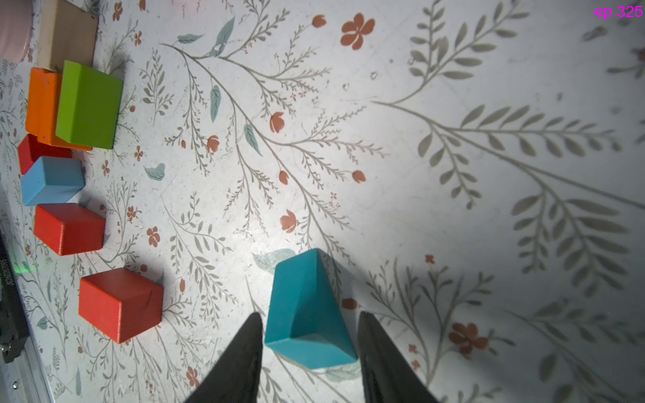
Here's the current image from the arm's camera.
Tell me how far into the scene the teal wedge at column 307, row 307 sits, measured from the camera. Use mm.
104mm
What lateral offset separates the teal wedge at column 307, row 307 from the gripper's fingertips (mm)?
left by 3mm
